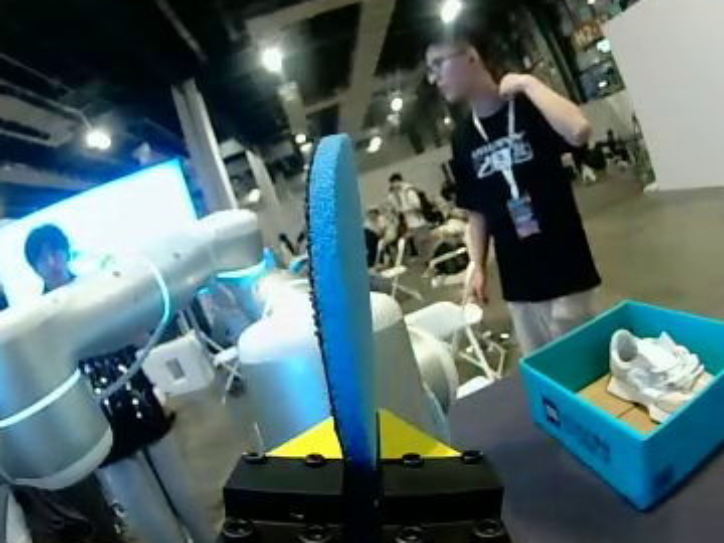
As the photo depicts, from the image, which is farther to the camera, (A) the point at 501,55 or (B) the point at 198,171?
(A) the point at 501,55

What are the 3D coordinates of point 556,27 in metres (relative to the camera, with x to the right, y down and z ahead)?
(3.314, -4.145, 5.794)

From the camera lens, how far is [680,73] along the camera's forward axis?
3881mm

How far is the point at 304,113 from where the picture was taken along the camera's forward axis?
21.043ft

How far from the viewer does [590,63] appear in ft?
18.354

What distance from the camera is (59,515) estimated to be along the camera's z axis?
191.0cm

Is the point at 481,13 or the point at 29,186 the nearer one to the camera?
the point at 29,186

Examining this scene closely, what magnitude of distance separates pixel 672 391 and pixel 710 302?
7.643 ft

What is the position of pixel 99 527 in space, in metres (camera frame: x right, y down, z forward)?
(-1.643, 1.625, 1.914)

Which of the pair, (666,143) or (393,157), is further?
(393,157)

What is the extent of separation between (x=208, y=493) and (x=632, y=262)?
3.916 m

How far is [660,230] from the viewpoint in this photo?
3747mm

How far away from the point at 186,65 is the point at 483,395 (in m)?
5.862

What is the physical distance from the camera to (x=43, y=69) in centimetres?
346.1

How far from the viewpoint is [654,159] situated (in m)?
5.037

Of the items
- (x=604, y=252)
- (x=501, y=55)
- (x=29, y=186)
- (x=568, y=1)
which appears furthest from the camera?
(x=501, y=55)

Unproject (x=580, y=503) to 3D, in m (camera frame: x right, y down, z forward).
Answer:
(0.329, 0.356, 0.511)

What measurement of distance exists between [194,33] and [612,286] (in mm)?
5559

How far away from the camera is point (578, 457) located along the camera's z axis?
61.0 centimetres

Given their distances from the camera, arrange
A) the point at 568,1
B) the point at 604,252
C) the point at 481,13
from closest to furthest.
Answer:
the point at 604,252, the point at 568,1, the point at 481,13

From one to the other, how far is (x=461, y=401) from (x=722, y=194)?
5160mm

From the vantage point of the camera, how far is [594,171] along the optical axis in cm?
643.7

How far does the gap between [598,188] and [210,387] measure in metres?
6.630
